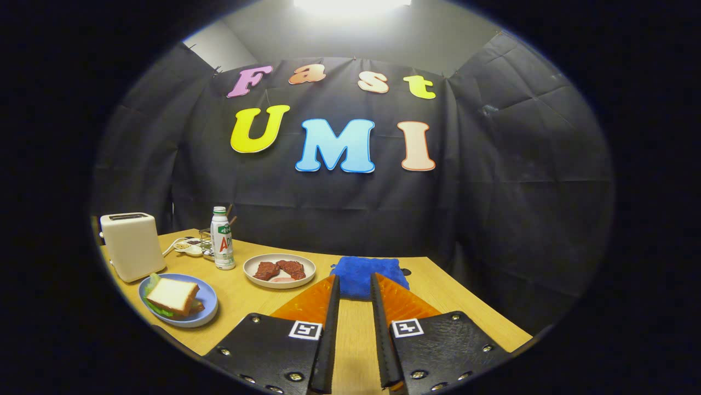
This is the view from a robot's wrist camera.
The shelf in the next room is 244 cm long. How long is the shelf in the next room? The shelf in the next room is 244 cm long.
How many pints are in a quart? Two pints.
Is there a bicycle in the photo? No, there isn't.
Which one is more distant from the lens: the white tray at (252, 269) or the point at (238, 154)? the point at (238, 154)
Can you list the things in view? There is a toaster, a bottle, a sandwich on a blue plate, a pale dish of reddish-brown food, a blue cloth, a gripper and colourful letters on a black curtain.
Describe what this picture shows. A two-fingered gripper reaches over a wooden table set with food and a few household items, in front of a dark backdrop with colourful letters.
